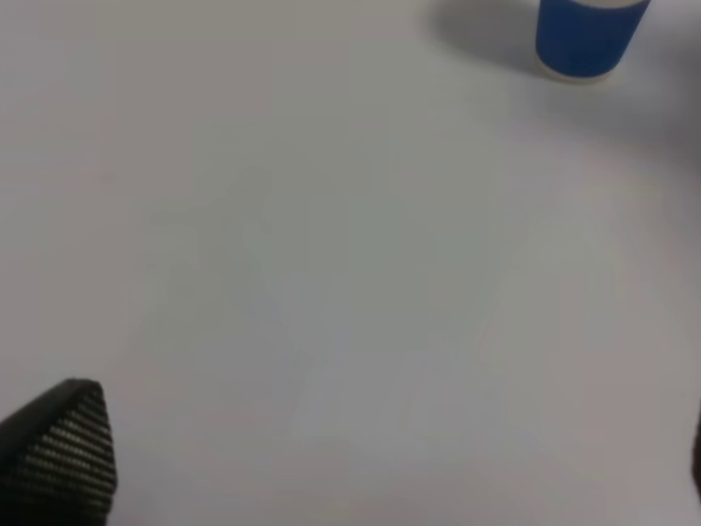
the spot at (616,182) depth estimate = 428 mm.
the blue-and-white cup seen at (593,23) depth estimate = 439 mm.
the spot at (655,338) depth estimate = 362 mm.
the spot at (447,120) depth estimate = 462 mm.
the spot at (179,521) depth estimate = 303 mm.
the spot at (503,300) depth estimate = 374 mm.
